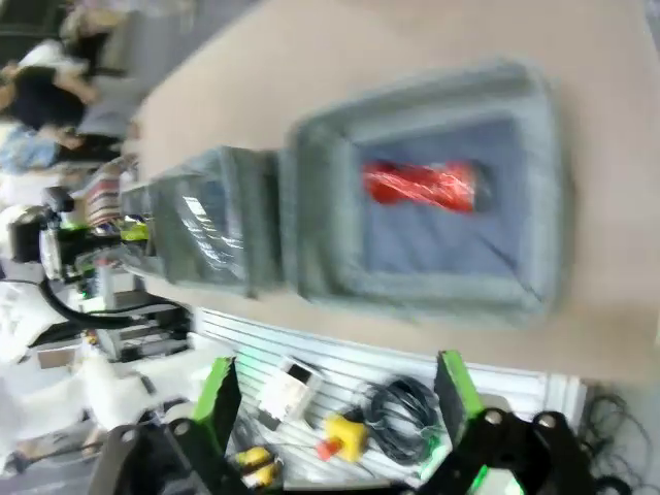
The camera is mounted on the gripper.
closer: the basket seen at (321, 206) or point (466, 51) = Point (466, 51)
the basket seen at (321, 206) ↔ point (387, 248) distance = 100 mm
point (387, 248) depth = 434 mm
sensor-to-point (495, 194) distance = 336 mm
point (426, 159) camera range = 387 mm
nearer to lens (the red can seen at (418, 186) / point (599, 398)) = The red can seen at (418, 186)
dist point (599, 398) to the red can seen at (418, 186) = 1096 mm
